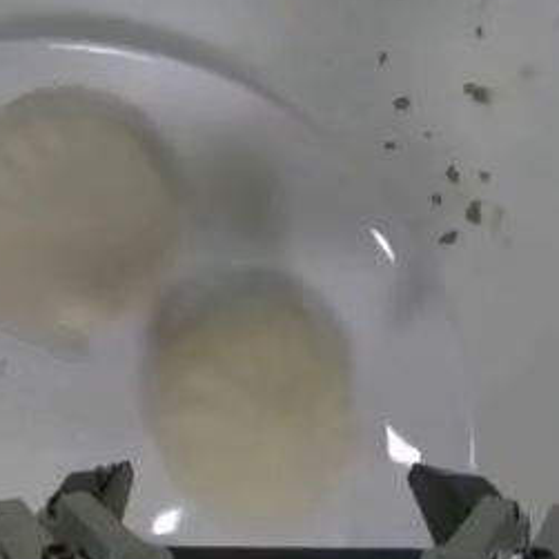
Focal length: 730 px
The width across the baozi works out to 85 mm.
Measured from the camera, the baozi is 294 mm away.
